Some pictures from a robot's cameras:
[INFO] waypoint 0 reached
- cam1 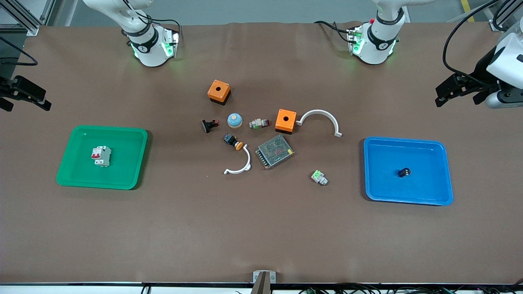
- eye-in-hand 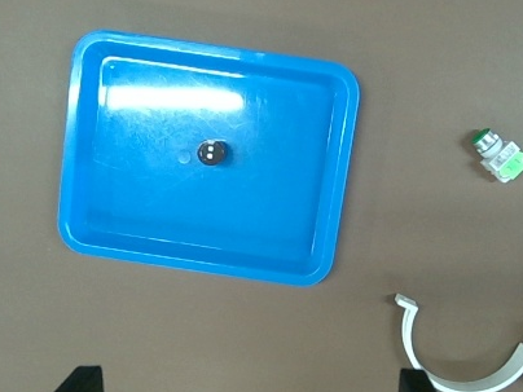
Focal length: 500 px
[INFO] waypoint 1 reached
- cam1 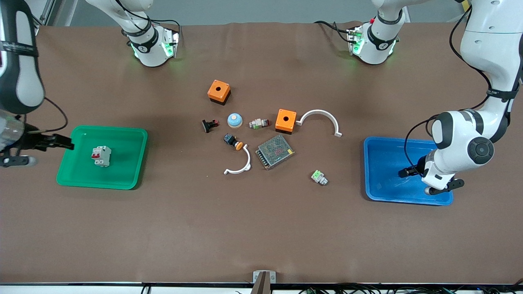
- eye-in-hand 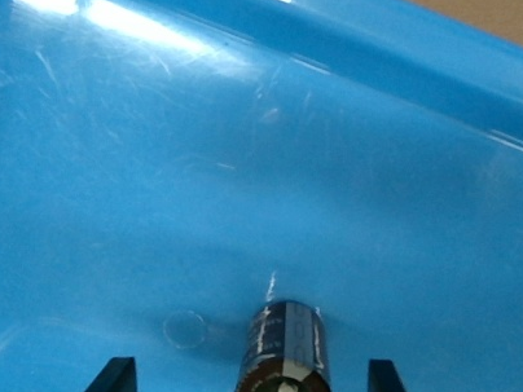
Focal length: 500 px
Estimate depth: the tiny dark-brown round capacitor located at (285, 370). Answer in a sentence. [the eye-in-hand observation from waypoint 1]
The tiny dark-brown round capacitor located at (285, 370) sits 149 mm from the camera.
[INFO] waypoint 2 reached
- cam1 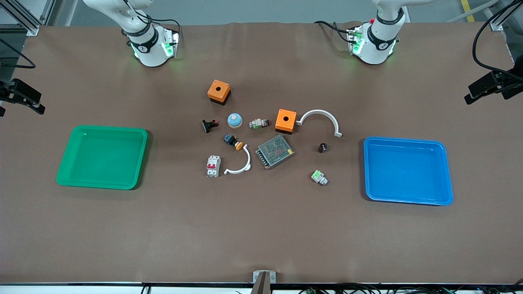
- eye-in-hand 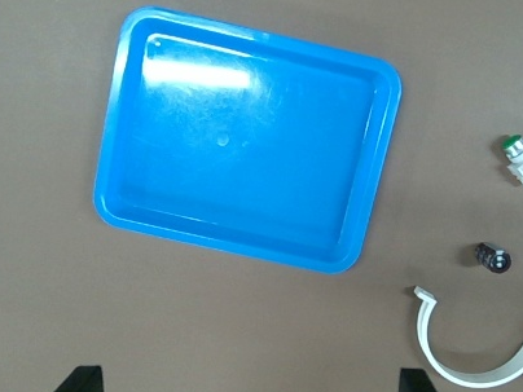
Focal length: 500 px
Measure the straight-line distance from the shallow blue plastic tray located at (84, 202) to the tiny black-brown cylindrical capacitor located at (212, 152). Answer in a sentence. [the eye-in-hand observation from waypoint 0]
As the crow flies, the shallow blue plastic tray located at (84, 202) to the tiny black-brown cylindrical capacitor located at (212, 152) is 182 mm.
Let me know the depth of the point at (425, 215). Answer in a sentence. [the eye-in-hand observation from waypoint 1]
The point at (425, 215) lies at roughly 177 mm from the camera.
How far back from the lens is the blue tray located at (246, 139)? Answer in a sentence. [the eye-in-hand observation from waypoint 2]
Looking through the camera, the blue tray located at (246, 139) is about 626 mm away.
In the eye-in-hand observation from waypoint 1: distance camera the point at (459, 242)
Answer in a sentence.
Along the camera's viewing axis, the point at (459, 242) is 178 mm out.
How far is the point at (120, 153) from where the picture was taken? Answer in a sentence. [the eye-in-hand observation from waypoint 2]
From the lens, the point at (120, 153) is about 623 mm away.
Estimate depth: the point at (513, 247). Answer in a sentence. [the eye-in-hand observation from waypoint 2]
The distance from the camera to the point at (513, 247) is 634 mm.
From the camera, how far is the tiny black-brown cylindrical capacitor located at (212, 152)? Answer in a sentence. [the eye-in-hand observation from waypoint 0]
Relative to the camera, the tiny black-brown cylindrical capacitor located at (212, 152) sits at a depth of 570 mm.
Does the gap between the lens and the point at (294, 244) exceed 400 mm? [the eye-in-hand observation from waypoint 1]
no
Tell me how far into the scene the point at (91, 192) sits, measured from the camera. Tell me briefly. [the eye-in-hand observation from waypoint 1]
The point at (91, 192) is at a depth of 184 mm.
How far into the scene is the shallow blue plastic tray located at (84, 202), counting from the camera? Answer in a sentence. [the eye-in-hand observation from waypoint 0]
The camera depth at the shallow blue plastic tray located at (84, 202) is 626 mm.
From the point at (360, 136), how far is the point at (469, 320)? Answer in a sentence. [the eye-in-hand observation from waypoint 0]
The point at (469, 320) lies at a distance from the point at (360, 136) of about 271 mm.
